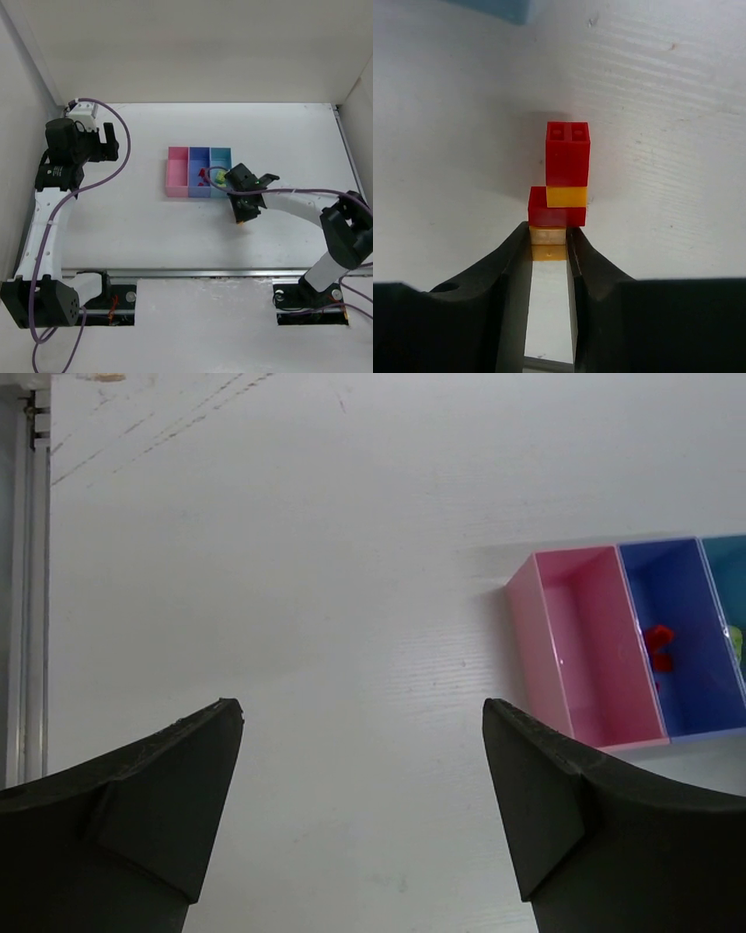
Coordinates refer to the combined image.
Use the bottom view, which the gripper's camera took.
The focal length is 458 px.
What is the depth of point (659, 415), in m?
0.499
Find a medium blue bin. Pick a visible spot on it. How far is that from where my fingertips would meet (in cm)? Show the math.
Where the fingertips would meet: pixel (358, 709), depth ≈ 14.9 cm
Medium blue bin: pixel (694, 688), depth ≈ 40.3 cm
Ahead = object depth − fingertip depth = 40.3 − 14.9 = 25.4 cm
Right of the fingertips ≈ 28.9 cm
Down from the fingertips ≈ 1.0 cm
Straight-line distance = √(ahead² + right² + down²) = √(25.4² + 28.9² + 1.0²) = 38.5 cm
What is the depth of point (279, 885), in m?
0.369
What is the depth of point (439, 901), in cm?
37.4
